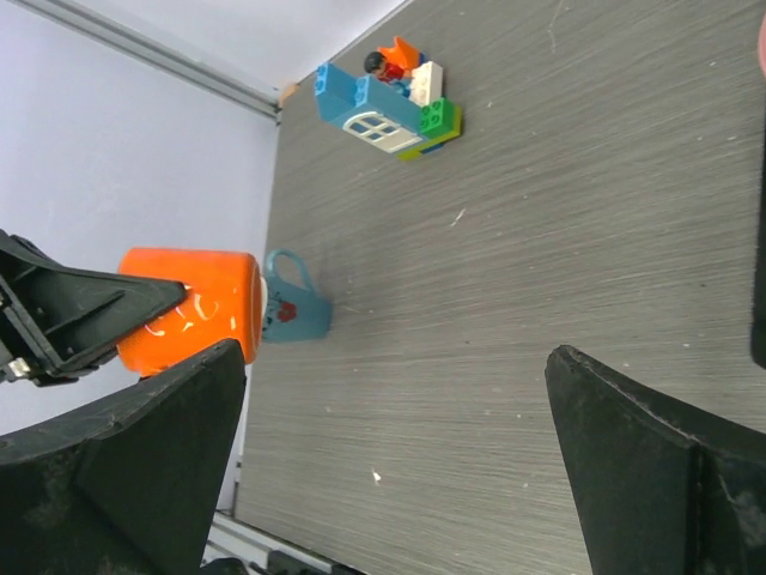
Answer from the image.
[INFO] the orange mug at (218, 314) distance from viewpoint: 13.3in
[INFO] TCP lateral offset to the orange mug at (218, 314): left 4.6in
